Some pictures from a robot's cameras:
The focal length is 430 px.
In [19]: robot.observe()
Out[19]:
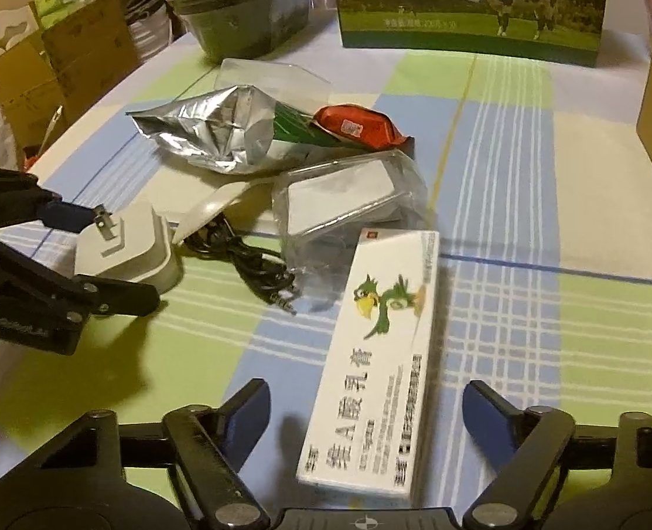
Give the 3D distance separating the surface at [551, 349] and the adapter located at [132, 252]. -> 22.1 centimetres
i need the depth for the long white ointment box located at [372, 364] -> 16.0 centimetres
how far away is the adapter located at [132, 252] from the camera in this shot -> 23.0 centimetres
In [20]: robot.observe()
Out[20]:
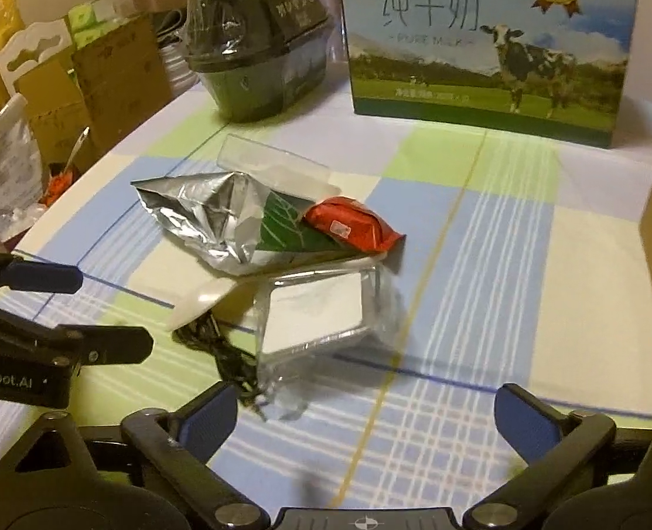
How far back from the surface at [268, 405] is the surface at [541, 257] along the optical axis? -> 4.4 centimetres
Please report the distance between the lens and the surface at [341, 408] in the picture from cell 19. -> 14.9 centimetres
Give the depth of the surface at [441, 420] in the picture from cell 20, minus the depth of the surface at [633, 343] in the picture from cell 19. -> 3.9 centimetres
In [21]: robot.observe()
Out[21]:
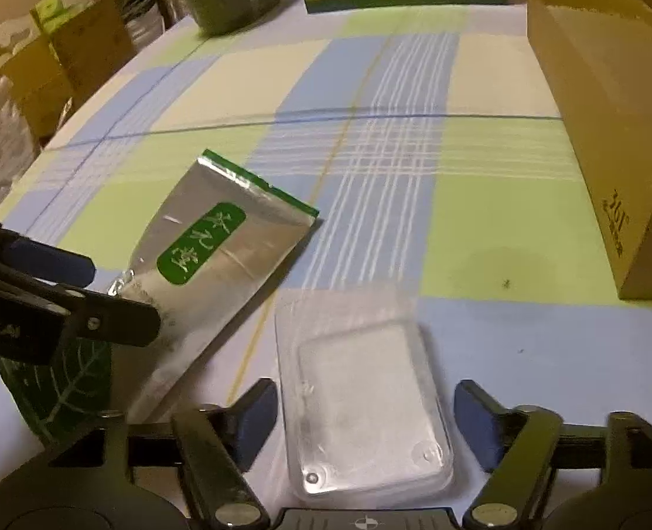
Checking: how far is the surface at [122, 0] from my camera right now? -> 129.3 centimetres
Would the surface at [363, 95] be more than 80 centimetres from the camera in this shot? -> no
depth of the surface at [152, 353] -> 20.1 centimetres
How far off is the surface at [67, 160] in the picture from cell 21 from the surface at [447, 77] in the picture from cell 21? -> 40.8 centimetres
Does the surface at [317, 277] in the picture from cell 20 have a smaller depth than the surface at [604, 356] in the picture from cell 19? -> no
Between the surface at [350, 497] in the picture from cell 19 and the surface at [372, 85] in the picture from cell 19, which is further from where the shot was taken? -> the surface at [372, 85] in the picture from cell 19
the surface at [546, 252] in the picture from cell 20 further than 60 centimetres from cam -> no
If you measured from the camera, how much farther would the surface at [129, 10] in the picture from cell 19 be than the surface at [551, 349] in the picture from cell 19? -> 97.4 centimetres
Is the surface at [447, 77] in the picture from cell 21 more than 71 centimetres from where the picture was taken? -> no
